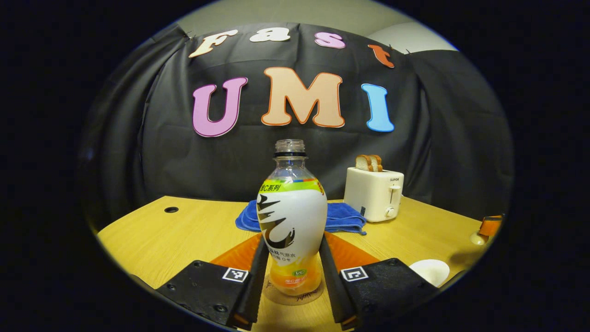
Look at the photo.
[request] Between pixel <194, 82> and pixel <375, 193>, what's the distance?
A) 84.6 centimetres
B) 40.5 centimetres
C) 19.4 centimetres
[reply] A)
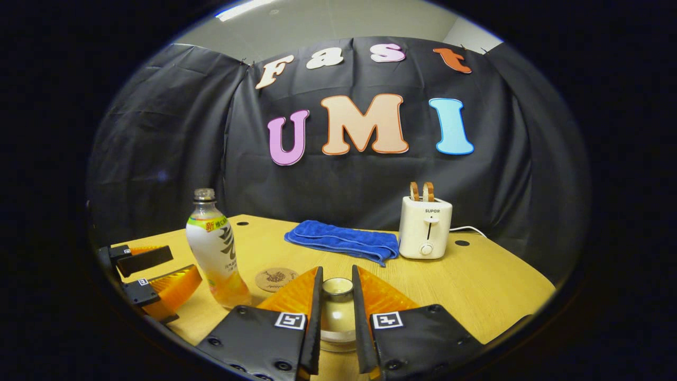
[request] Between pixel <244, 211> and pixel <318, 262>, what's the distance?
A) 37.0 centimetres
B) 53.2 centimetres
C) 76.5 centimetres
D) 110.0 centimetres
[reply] C)
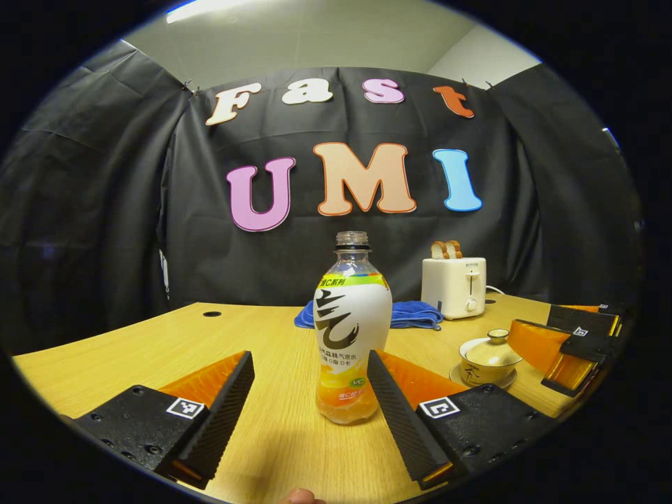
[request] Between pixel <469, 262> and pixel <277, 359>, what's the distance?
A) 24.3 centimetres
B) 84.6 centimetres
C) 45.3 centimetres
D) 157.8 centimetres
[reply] C)
